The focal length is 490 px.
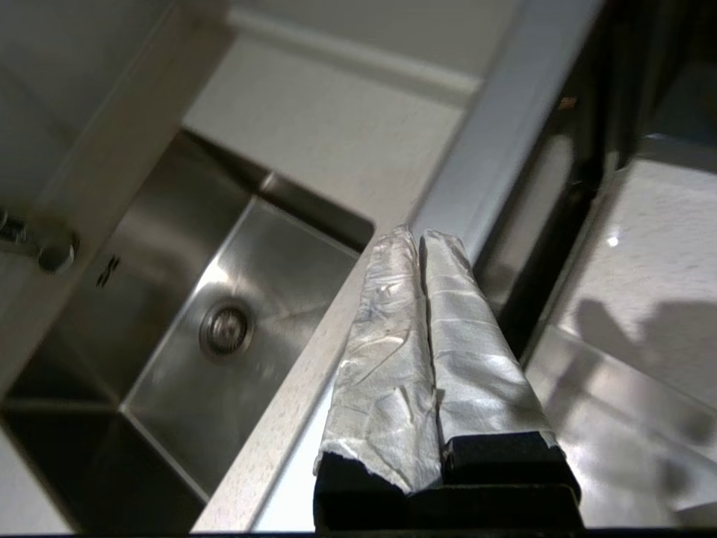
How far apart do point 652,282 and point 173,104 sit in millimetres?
693

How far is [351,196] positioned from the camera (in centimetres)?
56.5

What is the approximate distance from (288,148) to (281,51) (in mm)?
158

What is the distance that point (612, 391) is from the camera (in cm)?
41.8

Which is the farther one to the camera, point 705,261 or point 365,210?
point 365,210

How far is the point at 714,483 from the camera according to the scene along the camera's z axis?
0.38m

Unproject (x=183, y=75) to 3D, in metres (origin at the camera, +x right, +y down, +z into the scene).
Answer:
(-0.272, -0.301, 0.762)

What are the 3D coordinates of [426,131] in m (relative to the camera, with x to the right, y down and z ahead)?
(0.076, -0.154, 0.542)

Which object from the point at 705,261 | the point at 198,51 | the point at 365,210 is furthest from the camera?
the point at 198,51

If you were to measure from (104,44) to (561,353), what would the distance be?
755 millimetres

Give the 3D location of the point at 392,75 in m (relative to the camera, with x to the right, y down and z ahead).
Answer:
(0.040, -0.228, 0.573)

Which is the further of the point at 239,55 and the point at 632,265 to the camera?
the point at 239,55

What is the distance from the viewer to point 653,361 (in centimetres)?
39.6

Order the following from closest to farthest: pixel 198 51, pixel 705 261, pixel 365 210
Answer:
pixel 705 261 < pixel 365 210 < pixel 198 51

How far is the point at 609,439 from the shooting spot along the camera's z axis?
0.41 m

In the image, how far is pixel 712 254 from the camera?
39.9 centimetres

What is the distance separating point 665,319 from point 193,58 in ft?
2.40

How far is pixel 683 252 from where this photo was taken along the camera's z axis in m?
0.41

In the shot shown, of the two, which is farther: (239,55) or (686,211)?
(239,55)

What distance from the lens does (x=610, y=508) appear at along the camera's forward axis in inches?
15.90

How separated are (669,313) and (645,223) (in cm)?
8.3

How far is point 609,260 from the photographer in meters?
0.43

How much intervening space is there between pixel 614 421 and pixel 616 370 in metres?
0.04
